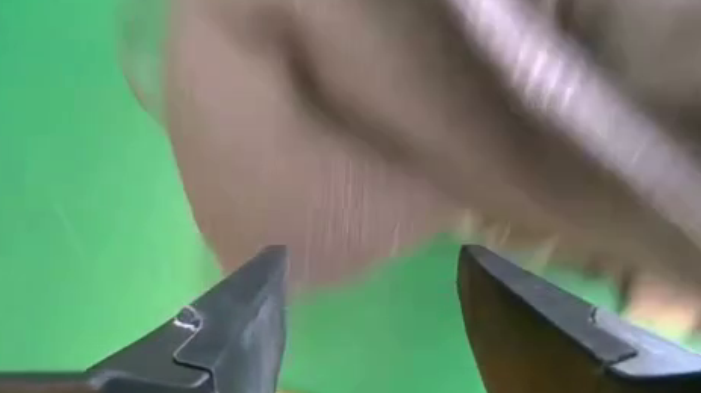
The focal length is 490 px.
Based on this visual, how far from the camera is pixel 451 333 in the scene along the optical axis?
260 millimetres

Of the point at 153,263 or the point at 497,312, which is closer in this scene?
the point at 497,312

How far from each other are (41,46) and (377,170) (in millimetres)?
173

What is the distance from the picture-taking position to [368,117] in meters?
0.233

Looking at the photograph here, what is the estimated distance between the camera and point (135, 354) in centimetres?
6.1

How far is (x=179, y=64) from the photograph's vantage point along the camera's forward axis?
236 millimetres

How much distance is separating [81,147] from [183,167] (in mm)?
51

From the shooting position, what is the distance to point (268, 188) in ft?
0.799

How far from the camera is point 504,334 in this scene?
85 mm

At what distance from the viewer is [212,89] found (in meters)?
0.238

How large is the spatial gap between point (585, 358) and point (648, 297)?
0.200m

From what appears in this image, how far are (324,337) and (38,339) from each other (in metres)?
0.144

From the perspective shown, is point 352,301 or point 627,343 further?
point 352,301

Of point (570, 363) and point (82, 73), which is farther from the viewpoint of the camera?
point (82, 73)

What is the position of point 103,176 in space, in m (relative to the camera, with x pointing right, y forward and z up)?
(-0.122, 0.239, 0.010)

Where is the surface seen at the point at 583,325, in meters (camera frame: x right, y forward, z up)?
(0.033, 0.070, -0.018)

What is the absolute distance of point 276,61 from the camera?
0.236m
